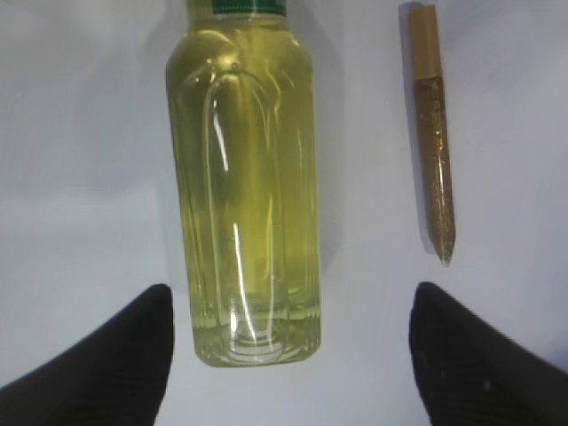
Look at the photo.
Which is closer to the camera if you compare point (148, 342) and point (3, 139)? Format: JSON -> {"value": "point (148, 342)"}
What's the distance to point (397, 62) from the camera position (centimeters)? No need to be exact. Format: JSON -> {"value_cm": 22}
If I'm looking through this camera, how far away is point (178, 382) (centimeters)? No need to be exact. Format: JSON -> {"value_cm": 26}
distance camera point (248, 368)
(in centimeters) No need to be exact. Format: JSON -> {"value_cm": 26}
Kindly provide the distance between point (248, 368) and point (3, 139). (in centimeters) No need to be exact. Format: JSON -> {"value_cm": 18}
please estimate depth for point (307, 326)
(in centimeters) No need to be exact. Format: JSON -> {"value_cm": 20}
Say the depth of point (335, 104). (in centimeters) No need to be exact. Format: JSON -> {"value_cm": 22}
